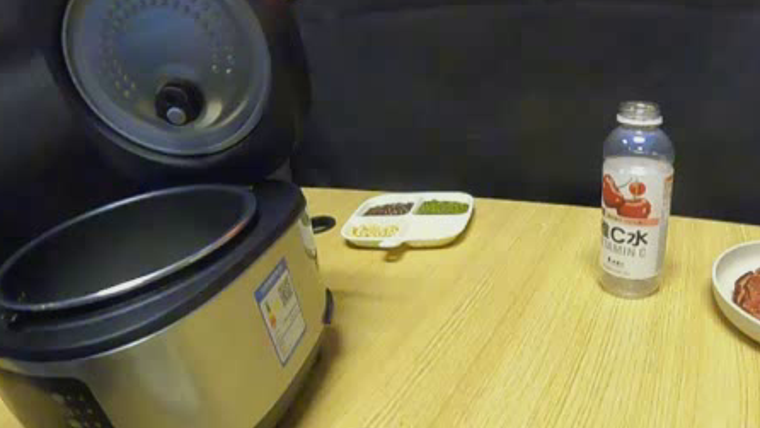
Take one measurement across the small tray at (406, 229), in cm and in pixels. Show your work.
Real size ≈ 16.4 cm
Edges: (344, 224), (472, 216)
Size in the image = √((472 - 344)² + (224 - 216)²) = 128 px
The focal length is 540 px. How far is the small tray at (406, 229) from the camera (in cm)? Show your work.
Depth = focal length × real size / size in the image = 540 × 16.4 / 128 = 69.2 cm
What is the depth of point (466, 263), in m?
0.587
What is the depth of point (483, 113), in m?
0.740
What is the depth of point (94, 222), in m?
0.380
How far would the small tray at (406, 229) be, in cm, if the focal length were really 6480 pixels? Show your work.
Depth = focal length × real size / size in the image = 6480 × 16.4 / 128 = 830.2 cm
